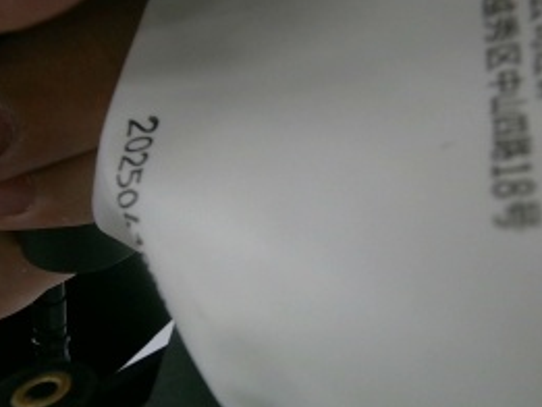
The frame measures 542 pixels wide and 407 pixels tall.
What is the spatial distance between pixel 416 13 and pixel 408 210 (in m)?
0.027

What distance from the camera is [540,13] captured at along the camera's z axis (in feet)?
0.176

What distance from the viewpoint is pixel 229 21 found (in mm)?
66

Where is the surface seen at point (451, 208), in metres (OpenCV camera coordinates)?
(0.020, 0.001, 0.047)

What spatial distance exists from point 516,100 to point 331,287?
0.097 ft

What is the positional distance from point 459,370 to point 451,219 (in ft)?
0.052

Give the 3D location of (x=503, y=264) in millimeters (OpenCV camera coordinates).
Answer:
(24, 6, 44)

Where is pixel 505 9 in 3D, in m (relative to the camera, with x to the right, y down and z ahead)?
(0.030, -0.025, 0.055)

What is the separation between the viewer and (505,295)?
0.143 feet

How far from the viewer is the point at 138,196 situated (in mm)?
66

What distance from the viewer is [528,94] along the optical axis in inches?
1.87

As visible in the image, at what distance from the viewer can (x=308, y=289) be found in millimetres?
53

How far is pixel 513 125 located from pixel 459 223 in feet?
0.041

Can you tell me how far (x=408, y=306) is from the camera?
4.8 centimetres

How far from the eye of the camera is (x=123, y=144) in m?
0.068

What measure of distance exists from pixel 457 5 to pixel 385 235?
3.2cm

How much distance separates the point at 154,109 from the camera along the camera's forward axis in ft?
0.221
